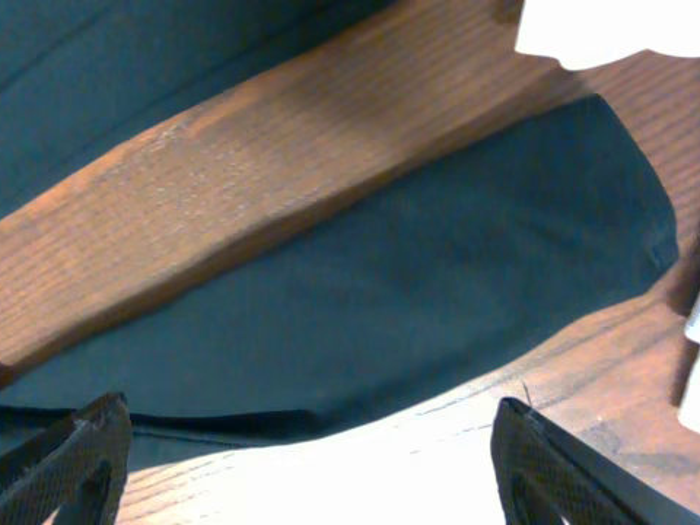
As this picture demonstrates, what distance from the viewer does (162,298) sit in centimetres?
20.3

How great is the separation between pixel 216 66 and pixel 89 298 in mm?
116

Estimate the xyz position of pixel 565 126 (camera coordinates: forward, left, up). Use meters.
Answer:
(0.185, -0.081, 0.052)

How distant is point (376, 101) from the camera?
0.614ft

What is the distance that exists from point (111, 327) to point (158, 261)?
0.039 metres

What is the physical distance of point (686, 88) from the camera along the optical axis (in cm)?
18.2

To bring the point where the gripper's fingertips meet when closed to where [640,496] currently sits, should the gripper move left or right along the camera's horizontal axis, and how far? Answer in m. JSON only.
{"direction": "right", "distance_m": 0.045}

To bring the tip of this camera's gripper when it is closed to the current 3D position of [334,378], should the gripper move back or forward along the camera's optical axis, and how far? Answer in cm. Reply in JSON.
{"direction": "forward", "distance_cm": 10.9}

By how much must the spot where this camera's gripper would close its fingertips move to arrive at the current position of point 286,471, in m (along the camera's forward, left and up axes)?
(0.118, 0.021, -0.060)

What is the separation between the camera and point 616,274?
0.191m

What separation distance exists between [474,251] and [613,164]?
0.059 m

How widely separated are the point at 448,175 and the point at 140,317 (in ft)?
0.476

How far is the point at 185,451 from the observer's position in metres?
0.210

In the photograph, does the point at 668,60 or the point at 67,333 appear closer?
the point at 668,60

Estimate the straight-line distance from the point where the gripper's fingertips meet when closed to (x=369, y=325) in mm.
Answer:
106

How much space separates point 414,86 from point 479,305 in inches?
3.55

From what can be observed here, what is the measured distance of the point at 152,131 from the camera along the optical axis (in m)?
0.192

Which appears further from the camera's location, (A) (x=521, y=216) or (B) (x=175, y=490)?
(B) (x=175, y=490)

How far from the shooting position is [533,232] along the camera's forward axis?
191 millimetres

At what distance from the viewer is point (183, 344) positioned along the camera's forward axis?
0.205m

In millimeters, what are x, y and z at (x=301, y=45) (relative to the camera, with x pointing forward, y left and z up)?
(185, 19, 85)

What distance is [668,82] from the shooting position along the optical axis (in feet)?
0.598

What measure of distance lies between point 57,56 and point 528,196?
0.662 ft

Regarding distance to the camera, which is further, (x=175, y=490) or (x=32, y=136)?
(x=175, y=490)

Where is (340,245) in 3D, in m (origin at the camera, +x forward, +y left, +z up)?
(0.196, 0.004, 0.007)
